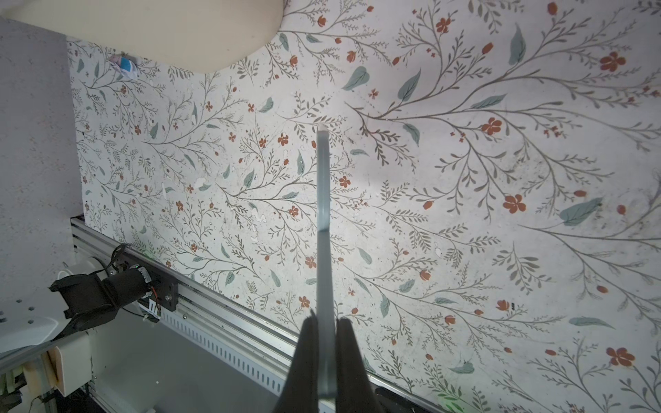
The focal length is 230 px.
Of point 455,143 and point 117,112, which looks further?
point 117,112

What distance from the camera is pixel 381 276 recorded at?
0.299 meters

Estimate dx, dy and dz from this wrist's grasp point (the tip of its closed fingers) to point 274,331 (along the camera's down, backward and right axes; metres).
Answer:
(0.154, -0.296, -0.089)

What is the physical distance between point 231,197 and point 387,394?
0.361 metres

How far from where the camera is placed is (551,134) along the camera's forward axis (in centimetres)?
21.2

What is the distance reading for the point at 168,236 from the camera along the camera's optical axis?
459 millimetres

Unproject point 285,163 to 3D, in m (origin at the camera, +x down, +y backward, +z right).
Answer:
(-0.050, -0.329, -0.060)

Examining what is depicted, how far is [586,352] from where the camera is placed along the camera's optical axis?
0.747 ft

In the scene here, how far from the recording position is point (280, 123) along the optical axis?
32.1 centimetres

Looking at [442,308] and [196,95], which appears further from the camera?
[196,95]

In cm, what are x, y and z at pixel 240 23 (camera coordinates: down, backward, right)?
(-17.9, -24.9, -9.5)

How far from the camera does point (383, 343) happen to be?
0.313m

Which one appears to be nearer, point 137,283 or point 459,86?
point 459,86

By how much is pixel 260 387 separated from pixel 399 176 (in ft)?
1.408

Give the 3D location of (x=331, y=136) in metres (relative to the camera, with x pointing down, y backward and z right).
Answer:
(-0.078, -0.295, 0.004)

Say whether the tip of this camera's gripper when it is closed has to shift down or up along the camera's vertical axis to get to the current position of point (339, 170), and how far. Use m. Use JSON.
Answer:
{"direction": "up", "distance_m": 0.088}

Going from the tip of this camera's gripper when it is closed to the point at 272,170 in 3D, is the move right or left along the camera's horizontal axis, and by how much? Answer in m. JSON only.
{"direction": "left", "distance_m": 0.080}

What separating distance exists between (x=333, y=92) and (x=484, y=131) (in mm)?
170

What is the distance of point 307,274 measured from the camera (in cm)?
34.3

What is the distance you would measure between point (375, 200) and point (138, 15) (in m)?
0.282

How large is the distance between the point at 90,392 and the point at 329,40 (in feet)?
3.902

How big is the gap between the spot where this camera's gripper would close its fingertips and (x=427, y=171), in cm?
21.4

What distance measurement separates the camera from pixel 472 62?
0.227 m

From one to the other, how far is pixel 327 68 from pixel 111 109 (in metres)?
0.476

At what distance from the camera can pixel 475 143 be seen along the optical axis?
23.6cm

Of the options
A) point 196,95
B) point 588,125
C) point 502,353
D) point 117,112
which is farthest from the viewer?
point 117,112

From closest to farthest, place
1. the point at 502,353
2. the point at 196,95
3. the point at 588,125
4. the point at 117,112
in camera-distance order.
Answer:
1. the point at 588,125
2. the point at 502,353
3. the point at 196,95
4. the point at 117,112
